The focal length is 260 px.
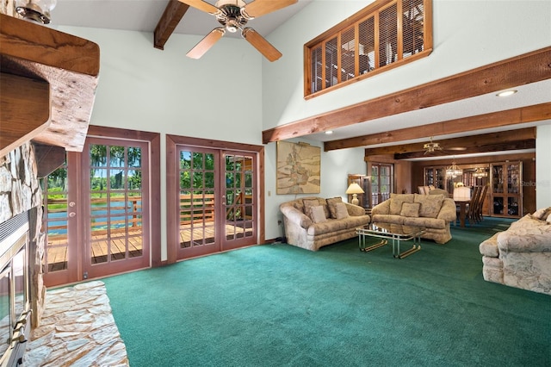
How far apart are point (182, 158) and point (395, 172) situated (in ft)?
27.0

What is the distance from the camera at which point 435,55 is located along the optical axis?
2834mm

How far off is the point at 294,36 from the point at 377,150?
459 centimetres

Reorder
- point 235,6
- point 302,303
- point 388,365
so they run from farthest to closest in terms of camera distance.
point 302,303, point 235,6, point 388,365

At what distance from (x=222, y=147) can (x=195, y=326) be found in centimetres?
304

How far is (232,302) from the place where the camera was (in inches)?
105

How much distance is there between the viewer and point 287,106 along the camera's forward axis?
15.2ft

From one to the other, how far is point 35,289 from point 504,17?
4781 mm

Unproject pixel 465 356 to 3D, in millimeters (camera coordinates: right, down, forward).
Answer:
(1332, 1211, 1840)

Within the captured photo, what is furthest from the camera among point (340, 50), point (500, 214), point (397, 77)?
point (500, 214)

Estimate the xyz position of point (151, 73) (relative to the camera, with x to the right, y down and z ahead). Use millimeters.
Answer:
(-1854, -1636, 3908)

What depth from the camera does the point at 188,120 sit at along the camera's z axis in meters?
4.26

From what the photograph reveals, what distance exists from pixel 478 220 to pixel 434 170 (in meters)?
3.78

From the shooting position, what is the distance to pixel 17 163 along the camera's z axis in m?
1.48

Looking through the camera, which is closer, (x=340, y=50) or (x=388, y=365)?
(x=388, y=365)

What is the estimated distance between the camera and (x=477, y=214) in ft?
25.5

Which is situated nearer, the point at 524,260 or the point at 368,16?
the point at 524,260

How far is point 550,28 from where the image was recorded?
2180mm

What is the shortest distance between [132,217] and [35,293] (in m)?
1.62

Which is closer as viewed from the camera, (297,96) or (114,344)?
(114,344)

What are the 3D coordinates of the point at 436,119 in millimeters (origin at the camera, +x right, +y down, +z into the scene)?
(2459, -982, 4016)

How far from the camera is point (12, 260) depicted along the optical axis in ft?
4.70

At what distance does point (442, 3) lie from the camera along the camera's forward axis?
2770 mm
